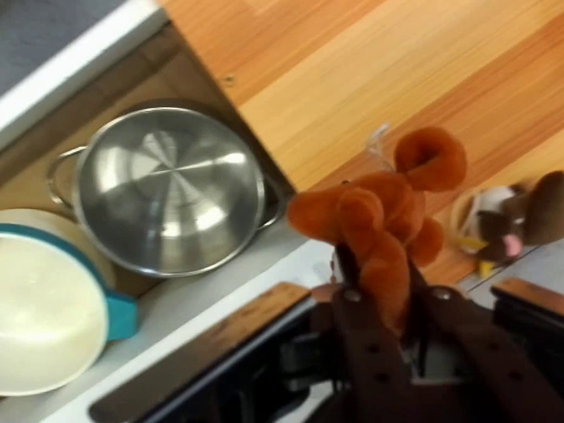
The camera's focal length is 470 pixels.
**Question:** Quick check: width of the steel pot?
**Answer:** Around 12.3 centimetres, I'd say.

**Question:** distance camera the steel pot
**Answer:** Estimated at 32.7 centimetres.

